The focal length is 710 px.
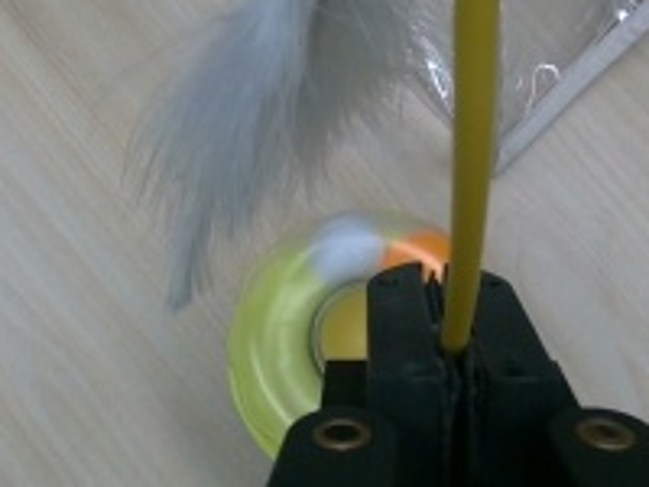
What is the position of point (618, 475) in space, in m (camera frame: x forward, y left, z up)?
(0.063, -0.027, -0.022)

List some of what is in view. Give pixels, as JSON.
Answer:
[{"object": "wand", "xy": [478, 86]}]

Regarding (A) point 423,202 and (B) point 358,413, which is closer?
(B) point 358,413

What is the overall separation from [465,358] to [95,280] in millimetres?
232

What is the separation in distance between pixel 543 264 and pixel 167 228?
0.523 feet

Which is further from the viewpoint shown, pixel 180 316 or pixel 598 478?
pixel 180 316

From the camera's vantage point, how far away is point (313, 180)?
301mm

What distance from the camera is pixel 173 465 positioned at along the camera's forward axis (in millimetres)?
282

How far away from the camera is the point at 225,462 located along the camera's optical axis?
11.12 inches

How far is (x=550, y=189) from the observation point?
303 mm

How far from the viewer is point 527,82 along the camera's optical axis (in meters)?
0.306

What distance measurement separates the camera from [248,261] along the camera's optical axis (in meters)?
0.295

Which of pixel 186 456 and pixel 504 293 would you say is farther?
pixel 186 456

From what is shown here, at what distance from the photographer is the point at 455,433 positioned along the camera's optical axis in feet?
0.279

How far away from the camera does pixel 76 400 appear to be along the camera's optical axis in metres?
0.285

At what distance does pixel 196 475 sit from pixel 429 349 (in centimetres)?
21.9

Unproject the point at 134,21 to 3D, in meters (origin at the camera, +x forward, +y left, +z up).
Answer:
(0.310, 0.080, 0.094)

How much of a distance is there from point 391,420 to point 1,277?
0.824ft
